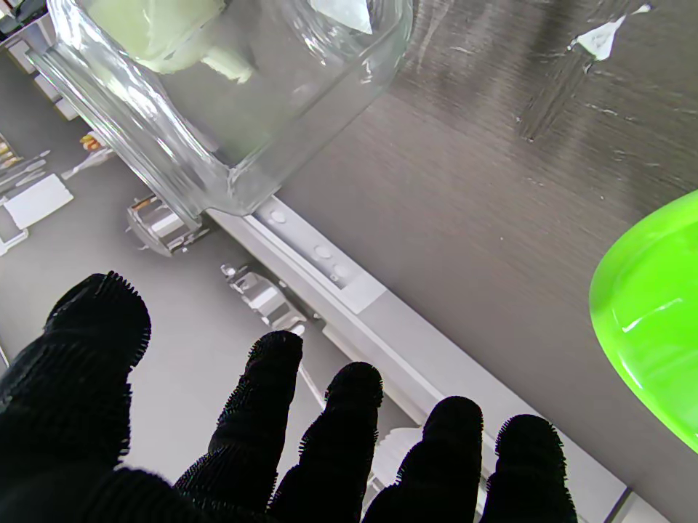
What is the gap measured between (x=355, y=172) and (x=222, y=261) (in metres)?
0.289

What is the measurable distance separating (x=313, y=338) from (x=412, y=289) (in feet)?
0.448

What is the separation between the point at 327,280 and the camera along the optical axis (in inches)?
21.27

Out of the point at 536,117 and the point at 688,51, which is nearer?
the point at 688,51

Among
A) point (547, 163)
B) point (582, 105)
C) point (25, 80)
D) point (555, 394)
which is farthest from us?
point (25, 80)

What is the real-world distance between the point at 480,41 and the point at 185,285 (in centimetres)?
47.4

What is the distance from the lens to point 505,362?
0.422 meters

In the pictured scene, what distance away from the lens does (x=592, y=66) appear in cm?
15.5

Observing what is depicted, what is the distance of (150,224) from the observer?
59.1 cm

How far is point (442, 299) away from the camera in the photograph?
421 mm

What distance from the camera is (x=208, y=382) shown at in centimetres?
46.2

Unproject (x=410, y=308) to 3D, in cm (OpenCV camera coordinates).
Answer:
(7.6, 6.1, 51.9)

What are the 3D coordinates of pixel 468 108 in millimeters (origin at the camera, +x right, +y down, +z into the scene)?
(58, -76, 210)

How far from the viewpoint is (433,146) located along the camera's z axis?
0.824 ft

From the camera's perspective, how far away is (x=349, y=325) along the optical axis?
0.507m

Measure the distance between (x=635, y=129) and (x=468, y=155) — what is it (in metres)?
0.086

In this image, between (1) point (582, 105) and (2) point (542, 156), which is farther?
(2) point (542, 156)
